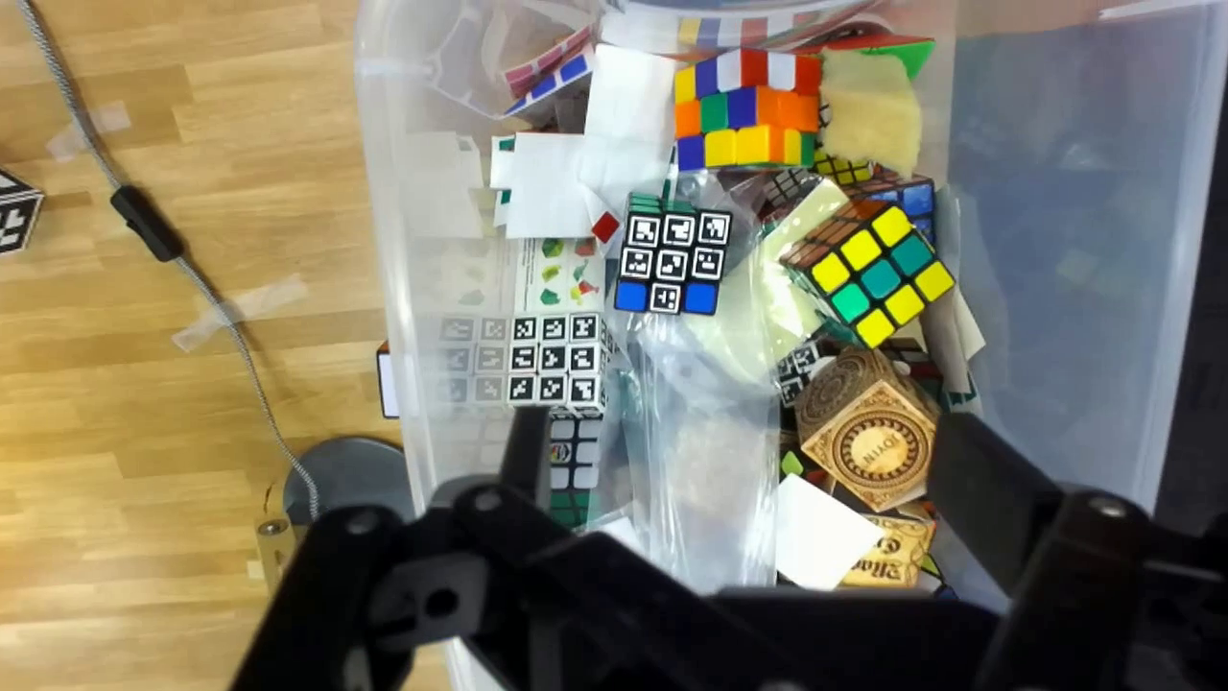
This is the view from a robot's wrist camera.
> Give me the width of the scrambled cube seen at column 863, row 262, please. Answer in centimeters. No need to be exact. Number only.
5
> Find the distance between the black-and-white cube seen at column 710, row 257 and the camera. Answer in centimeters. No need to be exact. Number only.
37
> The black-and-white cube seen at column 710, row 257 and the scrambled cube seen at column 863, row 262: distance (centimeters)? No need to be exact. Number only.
8
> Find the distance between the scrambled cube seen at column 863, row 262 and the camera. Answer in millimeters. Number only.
352
